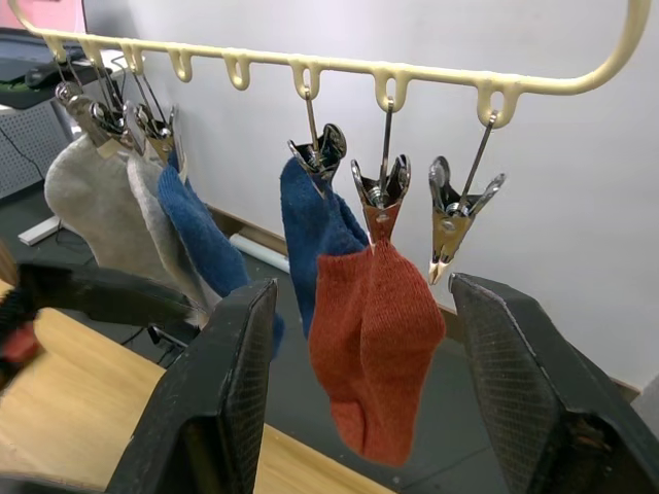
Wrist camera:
Operator: How far away from the viewer does the rust-red sock at (373, 339) sit?
Robot: 220 mm.
Operator: camera to the spot at pixel (134, 180) distance pls
Robot: 272 mm.
Operator: closer to camera: the spot at pixel (216, 356) or the spot at pixel (141, 296)?
Robot: The spot at pixel (216, 356).
Operator: Quick check: how far is the spot at pixel (216, 356) from the rust-red sock at (373, 339)?
Robot: 160 mm.
